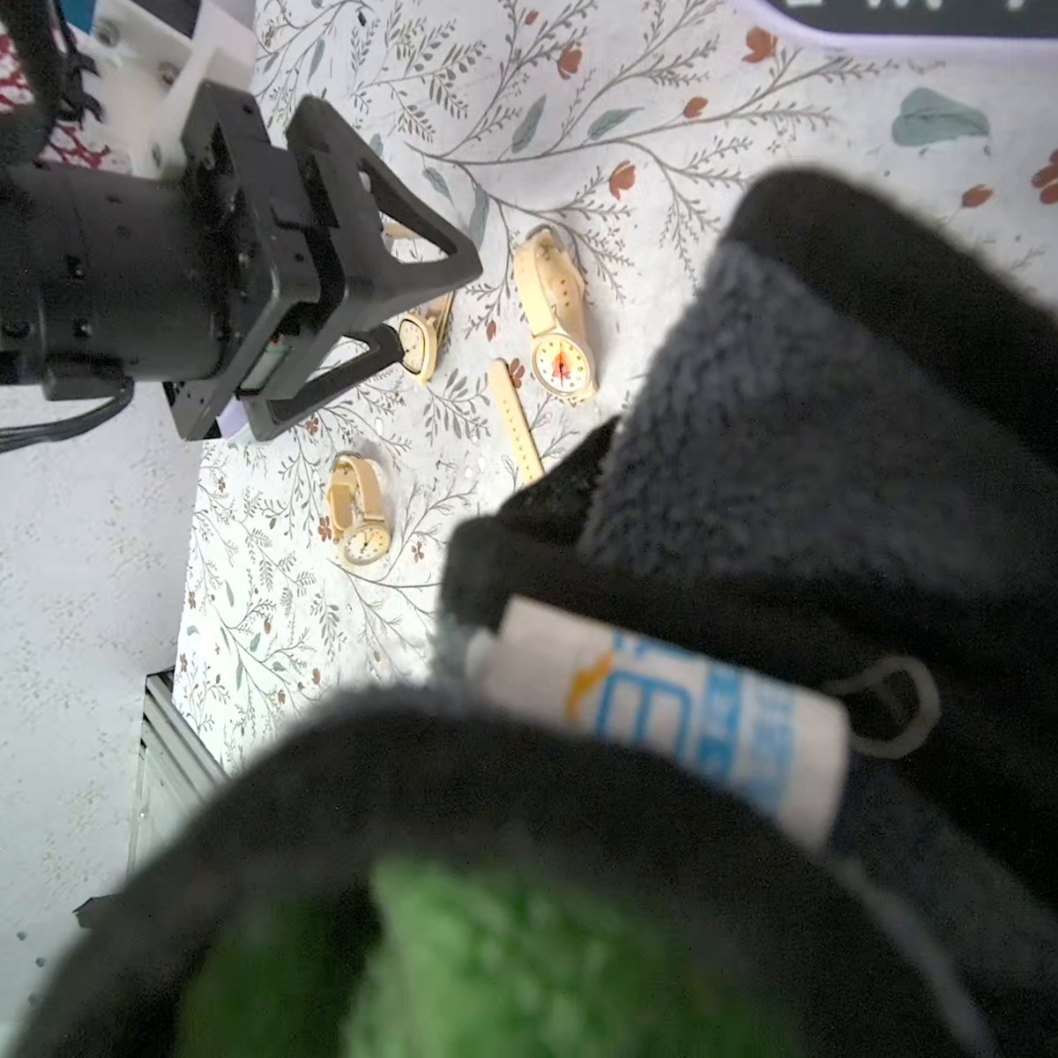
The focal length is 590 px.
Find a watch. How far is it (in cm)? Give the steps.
Pixel: (353, 490)
Endpoints: (343, 453), (369, 563)
Size in pixels = √((369 - 343)² + (563 - 453)²) = 113 px
Physical size ≈ 7.3 cm
Distance from the camera = focal length × physical size / size in pixels = 590 × 7.3 / 113 = 38.1 cm
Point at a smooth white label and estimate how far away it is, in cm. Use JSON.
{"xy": [576, 674], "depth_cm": 5.9}
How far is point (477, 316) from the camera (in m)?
0.346
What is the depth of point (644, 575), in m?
0.062
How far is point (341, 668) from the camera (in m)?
0.431
